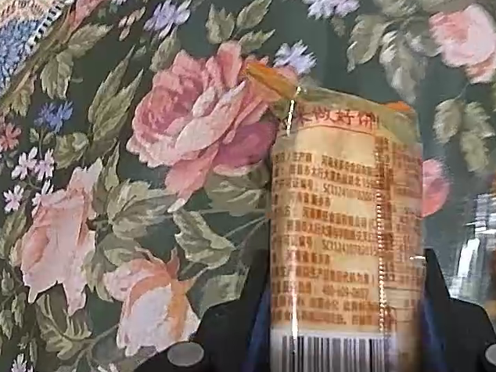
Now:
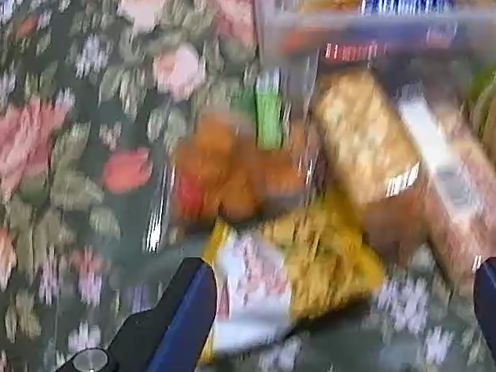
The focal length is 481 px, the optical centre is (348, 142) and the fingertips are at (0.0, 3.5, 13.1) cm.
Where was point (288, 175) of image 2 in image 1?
out of view
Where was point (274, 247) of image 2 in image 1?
out of view
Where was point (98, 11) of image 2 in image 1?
out of view
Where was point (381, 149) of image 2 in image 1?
out of view
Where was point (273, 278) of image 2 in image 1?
out of view
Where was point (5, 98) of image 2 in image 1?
[171, 37]
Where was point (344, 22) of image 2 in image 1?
out of view
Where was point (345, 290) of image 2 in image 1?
out of view
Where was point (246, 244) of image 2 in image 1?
out of view
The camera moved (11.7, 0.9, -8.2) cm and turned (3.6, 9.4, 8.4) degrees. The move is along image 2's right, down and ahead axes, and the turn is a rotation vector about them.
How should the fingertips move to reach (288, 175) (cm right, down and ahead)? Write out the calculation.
Match in image 1: out of view, so can't triangulate
Depth ≈ 21.2 cm
Right of the camera = (x - centre x) · depth / focal length = (288 - 348) · 21.2 / 481 = -2.6 cm
Down from the camera = (y - centre y) · depth / focal length = (175 - 142) · 21.2 / 481 = 1.5 cm
Offset = (right, down, depth) - fingertips = (-2.6, 1.5, 21.2) - (0.0, 3.5, 13.1) = (-2.6, -2.0, 8.1) cm
If I closed now, would that point be between the fingertips? no
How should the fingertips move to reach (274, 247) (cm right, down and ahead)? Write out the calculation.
Match in image 1: out of view, so can't triangulate
Depth ≈ 20.1 cm
Right of the camera ≈ -3.2 cm
Down from the camera ≈ 4.5 cm
Offset = (right, down, depth) - fingertips = (-3.2, 4.5, 20.1) - (0.0, 3.5, 13.1) = (-3.2, 1.0, 7.0) cm
If I closed now, would that point be between the fingertips? no
